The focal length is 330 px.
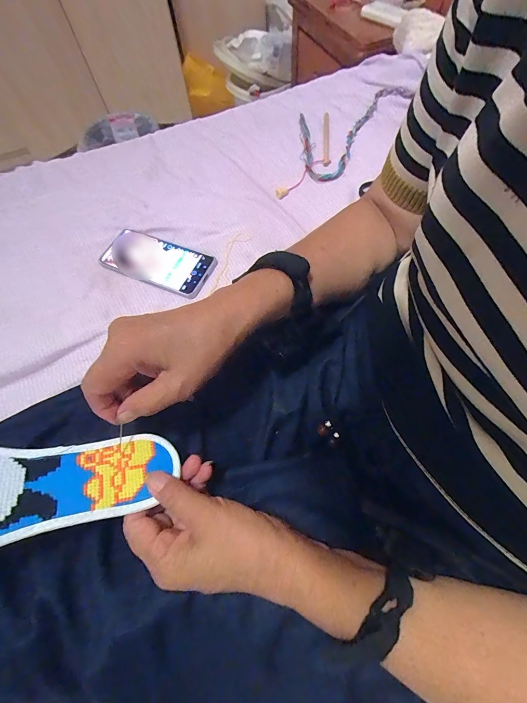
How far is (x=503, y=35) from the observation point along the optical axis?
0.165m

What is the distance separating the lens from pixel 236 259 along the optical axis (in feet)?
1.601

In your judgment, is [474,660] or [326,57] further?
[326,57]

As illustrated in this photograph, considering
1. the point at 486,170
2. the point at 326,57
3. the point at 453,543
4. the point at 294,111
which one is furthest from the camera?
the point at 326,57

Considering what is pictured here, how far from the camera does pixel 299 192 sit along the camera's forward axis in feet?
1.802

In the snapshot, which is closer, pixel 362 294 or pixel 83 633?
pixel 83 633

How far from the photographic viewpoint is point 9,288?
48.2cm

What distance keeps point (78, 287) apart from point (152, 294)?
10.7cm

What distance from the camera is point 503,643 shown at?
180 mm

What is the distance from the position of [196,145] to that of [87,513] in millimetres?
649

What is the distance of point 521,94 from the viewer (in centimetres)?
14.7

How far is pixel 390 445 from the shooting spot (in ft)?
0.814

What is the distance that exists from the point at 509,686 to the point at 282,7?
2.048 meters

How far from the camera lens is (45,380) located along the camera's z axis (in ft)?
1.326

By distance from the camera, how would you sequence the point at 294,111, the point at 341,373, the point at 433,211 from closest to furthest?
the point at 433,211 < the point at 341,373 < the point at 294,111

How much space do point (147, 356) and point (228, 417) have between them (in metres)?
0.113

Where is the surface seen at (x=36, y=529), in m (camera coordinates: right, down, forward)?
(-0.143, 0.112, 0.207)

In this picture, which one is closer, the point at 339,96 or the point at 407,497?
the point at 407,497

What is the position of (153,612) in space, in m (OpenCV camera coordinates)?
(-0.075, 0.176, 0.221)

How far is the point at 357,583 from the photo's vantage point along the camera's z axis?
0.652 feet

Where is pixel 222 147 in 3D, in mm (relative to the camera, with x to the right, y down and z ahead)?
(-78, -389, 625)

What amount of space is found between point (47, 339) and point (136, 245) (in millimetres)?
184
